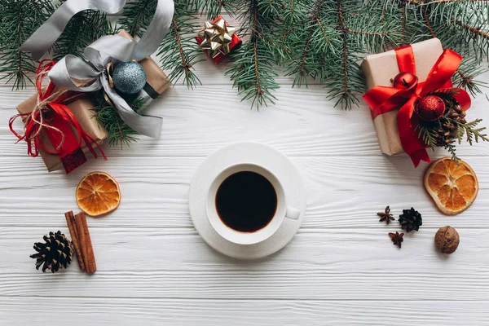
The white ceramic cup — how wide is it in reality?
[A] 6.9 cm [B] 9.9 cm
B
I'm curious how wide the white saucer is.
[A] 8.4 cm [B] 15.2 cm
B
Between the white ceramic cup near (257, 234) and the white saucer near (248, 158), what's the distance?
[A] 5.3 cm [B] 2.8 cm [C] 10.0 cm
C
The white saucer — depth?
[A] 68.6 cm [B] 111.9 cm [C] 42.1 cm [D] 25.8 cm
A
